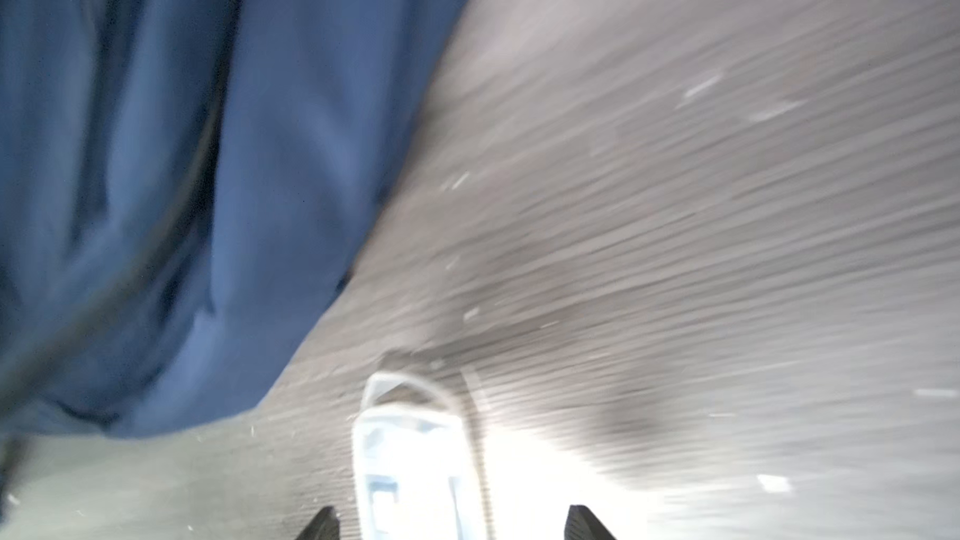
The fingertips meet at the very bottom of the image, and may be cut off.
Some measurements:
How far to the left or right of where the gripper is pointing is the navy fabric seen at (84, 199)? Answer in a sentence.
Relative to the jaws, the side-to-side position of the navy fabric seen at (84, 199) is 3.9 in to the left.
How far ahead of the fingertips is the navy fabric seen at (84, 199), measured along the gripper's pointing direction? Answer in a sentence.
In the gripper's forward direction, the gap from the tips to the navy fabric seen at (84, 199) measures 1.3 in.
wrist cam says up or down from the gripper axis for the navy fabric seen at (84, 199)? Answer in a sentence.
Per the wrist feed, pointing the jaws at the navy fabric seen at (84, 199) needs a move up.
